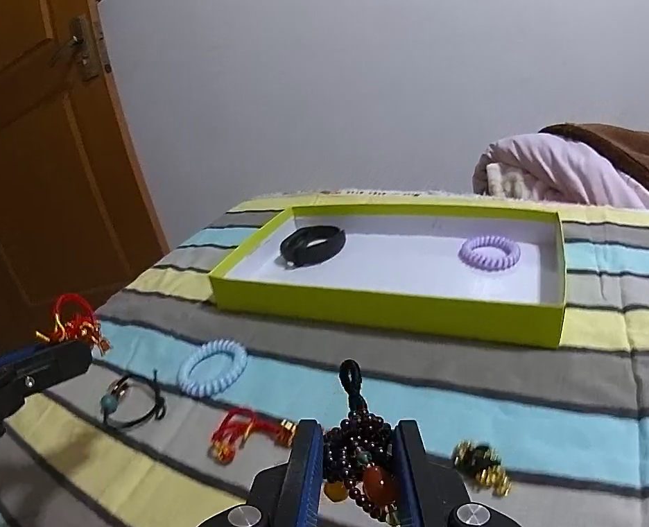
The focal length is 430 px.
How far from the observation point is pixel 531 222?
35.3 cm

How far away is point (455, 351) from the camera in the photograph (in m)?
0.260

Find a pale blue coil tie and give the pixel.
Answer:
[211, 369]

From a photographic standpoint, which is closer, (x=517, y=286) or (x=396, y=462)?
(x=396, y=462)

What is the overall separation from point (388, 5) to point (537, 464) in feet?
4.364

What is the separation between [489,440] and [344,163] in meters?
1.267

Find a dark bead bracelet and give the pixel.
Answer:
(357, 457)

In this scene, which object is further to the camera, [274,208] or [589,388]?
[274,208]

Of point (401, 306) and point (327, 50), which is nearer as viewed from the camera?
point (401, 306)

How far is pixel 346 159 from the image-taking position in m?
1.381

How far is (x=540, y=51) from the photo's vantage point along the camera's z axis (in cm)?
118.6

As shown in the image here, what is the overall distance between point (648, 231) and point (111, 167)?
114.3 cm

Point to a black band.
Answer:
(313, 243)

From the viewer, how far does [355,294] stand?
0.287 metres

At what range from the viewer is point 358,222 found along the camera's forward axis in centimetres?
43.5

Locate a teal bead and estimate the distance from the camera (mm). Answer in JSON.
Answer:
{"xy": [109, 402], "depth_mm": 273}

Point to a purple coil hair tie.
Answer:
(489,252)

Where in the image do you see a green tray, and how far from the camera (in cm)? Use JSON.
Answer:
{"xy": [384, 306], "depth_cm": 28.2}

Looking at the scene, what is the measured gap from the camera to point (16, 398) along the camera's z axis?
143 mm

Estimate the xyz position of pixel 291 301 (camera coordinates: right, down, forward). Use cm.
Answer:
(-2.5, 2.9, 31.9)

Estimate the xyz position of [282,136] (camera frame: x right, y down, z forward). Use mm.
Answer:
(-138, -413, 1345)

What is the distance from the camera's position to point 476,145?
4.445 ft

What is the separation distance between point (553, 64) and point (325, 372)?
143.8 cm
